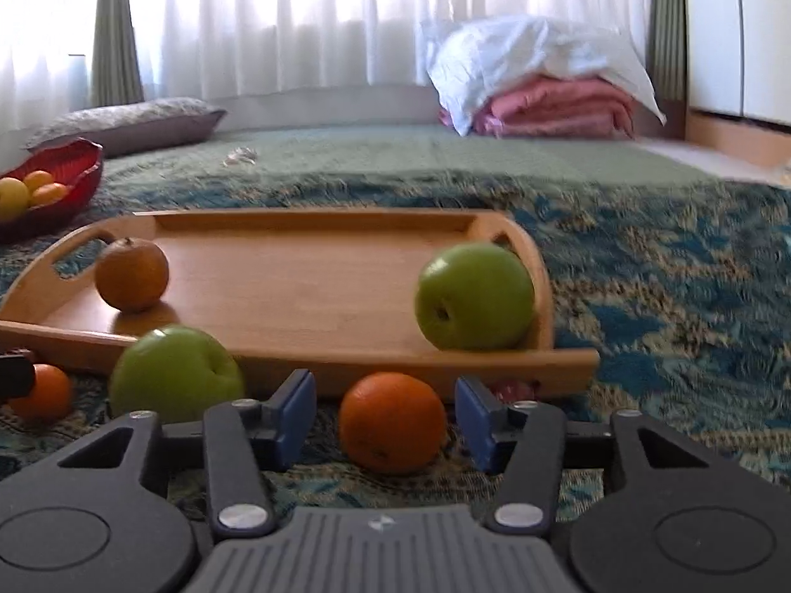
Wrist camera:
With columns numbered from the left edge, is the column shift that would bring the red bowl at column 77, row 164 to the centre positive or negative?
positive
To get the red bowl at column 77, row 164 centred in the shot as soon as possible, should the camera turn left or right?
left
